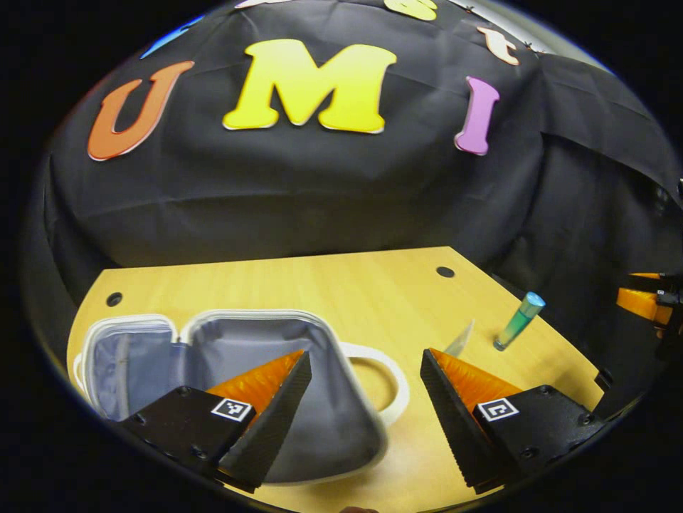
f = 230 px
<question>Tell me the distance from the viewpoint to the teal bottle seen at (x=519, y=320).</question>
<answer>293 millimeters</answer>
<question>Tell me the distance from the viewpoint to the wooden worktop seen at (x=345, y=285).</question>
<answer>501 millimeters</answer>
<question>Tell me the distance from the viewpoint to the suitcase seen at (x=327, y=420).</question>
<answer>215 millimeters</answer>
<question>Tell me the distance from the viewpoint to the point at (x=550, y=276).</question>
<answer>694 millimeters</answer>
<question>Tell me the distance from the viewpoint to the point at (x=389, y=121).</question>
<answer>444 millimeters</answer>
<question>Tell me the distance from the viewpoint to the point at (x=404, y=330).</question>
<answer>385 millimeters</answer>
